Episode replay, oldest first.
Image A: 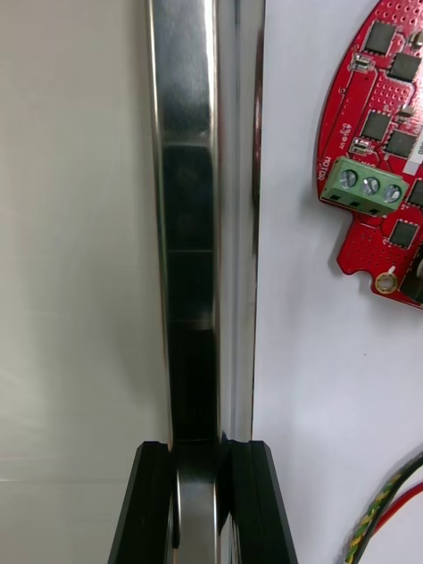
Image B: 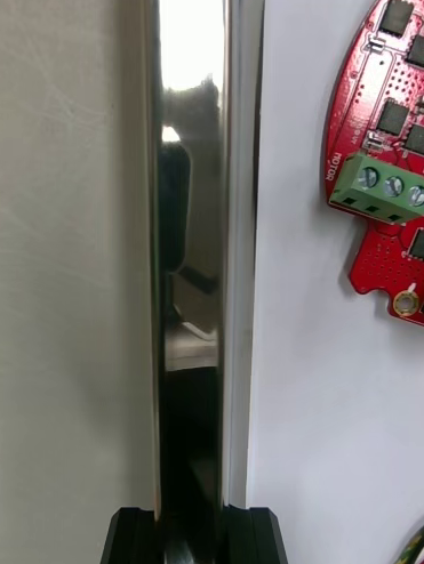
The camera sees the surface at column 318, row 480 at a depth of 12.8 cm.
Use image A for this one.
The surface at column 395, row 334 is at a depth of 11.1 cm.
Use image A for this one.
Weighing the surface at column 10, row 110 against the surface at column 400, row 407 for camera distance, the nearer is the surface at column 10, row 110.
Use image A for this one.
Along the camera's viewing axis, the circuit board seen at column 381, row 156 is 9.3 cm out.
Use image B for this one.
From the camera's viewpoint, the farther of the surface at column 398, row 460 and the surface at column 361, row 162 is the surface at column 398, row 460.
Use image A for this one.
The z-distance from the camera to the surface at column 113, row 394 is 11.4 cm.
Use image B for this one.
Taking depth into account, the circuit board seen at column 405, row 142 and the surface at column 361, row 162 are 1.5 cm apart.
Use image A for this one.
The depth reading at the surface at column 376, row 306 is 10.8 cm.
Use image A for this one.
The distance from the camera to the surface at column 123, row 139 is 9.0 cm.
